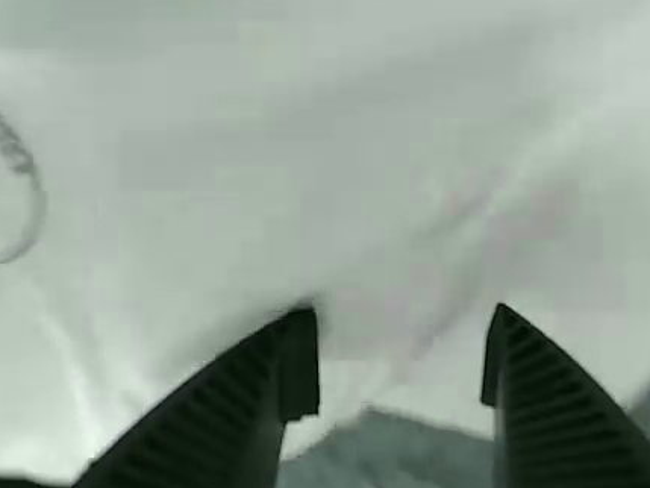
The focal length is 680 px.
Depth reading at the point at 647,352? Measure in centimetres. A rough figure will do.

16

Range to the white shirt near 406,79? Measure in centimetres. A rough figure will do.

14

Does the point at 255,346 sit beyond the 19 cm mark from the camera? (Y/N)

N

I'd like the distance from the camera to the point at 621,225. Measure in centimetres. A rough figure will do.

15

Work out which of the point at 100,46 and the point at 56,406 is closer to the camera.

point at 100,46

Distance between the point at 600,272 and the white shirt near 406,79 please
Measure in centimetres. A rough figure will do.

7

